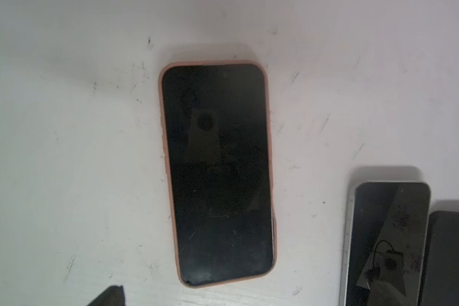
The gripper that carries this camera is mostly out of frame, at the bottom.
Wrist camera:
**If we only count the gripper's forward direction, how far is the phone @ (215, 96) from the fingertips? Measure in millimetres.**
111 millimeters

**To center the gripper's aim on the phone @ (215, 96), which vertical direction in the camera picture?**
Up

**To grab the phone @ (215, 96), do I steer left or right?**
Left

